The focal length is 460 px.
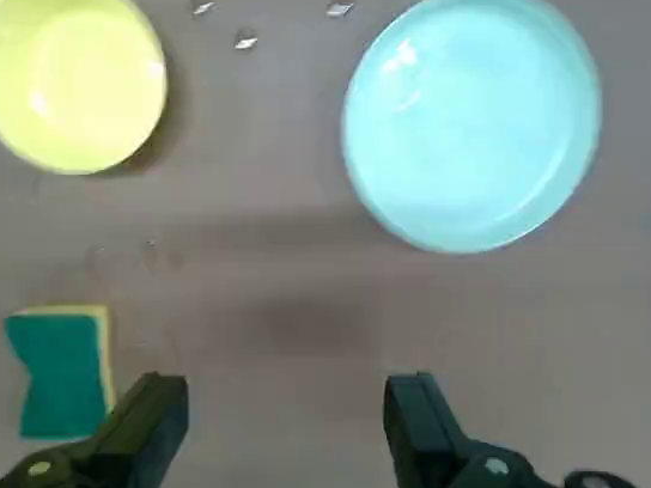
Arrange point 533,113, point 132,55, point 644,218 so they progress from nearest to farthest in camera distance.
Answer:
point 132,55, point 533,113, point 644,218

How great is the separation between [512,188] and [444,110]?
8.0 centimetres

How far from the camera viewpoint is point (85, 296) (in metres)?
0.362

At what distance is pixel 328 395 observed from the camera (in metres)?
0.393

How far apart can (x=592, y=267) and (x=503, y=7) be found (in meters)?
0.216

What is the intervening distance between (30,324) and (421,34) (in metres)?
0.358

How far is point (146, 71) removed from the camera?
31.5 centimetres

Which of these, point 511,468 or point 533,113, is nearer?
point 511,468

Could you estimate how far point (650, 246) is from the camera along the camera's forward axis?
379 mm

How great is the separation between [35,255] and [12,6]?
176 mm

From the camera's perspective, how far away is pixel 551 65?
1.103 feet

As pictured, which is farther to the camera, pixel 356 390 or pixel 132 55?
pixel 356 390

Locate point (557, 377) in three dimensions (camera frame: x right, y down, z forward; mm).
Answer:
(199, 115, 401)

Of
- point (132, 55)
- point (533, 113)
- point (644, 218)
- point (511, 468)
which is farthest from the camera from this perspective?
point (644, 218)

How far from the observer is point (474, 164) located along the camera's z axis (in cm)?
35.3

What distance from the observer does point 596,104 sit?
335mm

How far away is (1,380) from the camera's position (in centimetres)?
37.4

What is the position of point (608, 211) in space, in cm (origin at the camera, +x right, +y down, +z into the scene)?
(22.6, -2.6, 37.1)

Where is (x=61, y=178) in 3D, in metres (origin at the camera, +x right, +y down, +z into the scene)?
(-0.198, -0.049, 0.342)

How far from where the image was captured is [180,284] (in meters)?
0.364

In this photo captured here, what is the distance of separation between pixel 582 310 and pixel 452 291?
113 millimetres

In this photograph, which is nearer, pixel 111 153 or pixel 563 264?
pixel 111 153

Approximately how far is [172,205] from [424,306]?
215mm
